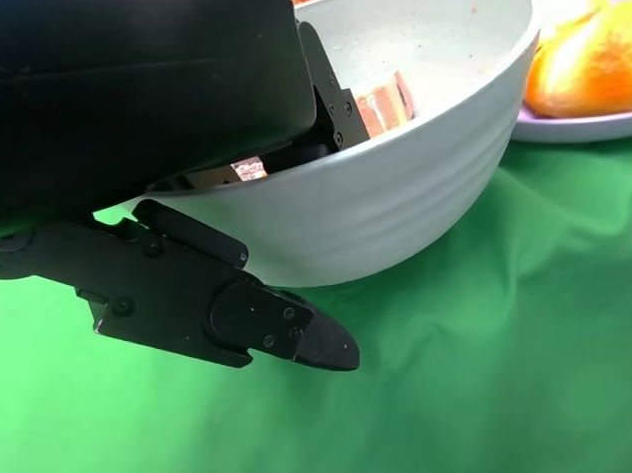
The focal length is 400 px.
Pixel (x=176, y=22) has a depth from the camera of 3 in.
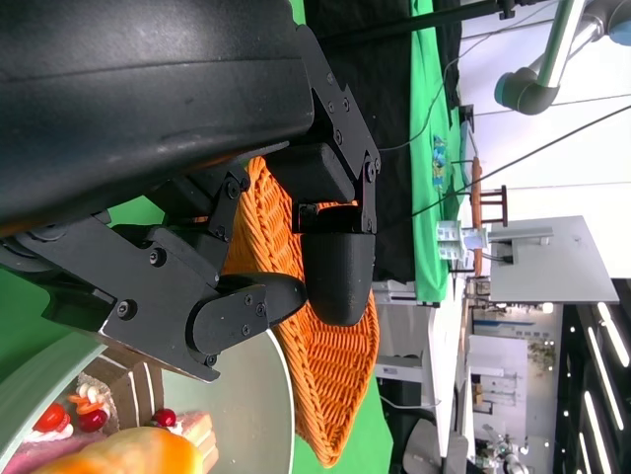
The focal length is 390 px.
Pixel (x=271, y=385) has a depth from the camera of 11 in.
